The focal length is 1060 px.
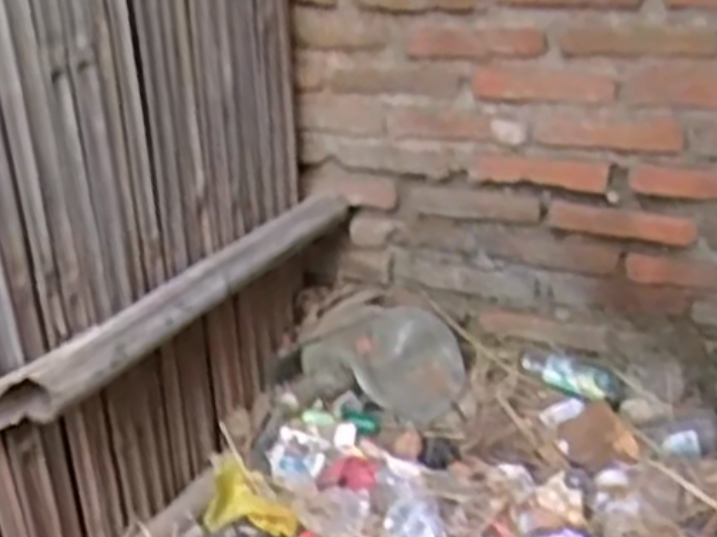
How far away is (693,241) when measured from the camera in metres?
1.593

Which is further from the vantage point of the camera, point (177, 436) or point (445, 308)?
point (445, 308)

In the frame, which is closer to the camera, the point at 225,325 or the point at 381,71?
the point at 225,325

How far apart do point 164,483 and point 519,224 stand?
69.1cm

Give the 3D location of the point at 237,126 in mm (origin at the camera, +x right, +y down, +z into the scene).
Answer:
(-175, -205, 1528)

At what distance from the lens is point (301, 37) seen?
1766mm

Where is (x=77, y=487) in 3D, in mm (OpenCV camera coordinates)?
(-340, 266, 1255)

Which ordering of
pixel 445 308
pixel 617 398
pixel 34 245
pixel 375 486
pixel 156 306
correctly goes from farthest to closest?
pixel 445 308 > pixel 617 398 > pixel 375 486 > pixel 156 306 > pixel 34 245

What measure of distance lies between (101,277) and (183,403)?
28.0 cm

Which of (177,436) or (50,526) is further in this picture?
(177,436)

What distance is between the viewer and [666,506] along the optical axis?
142.0 cm

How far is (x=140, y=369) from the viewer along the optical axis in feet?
4.449

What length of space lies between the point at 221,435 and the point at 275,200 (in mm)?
379

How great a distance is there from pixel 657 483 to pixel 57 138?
2.889ft

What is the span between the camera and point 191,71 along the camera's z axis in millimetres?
1414

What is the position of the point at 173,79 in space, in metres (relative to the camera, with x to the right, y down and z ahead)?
(-0.242, -0.247, 1.379)

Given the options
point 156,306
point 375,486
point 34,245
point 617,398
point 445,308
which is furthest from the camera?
point 445,308

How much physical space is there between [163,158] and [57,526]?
0.483 m

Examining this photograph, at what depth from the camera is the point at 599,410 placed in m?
1.571

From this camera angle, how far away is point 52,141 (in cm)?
117.3

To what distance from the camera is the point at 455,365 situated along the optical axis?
66.78 inches

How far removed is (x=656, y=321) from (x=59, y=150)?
3.103 feet

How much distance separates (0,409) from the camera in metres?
1.078
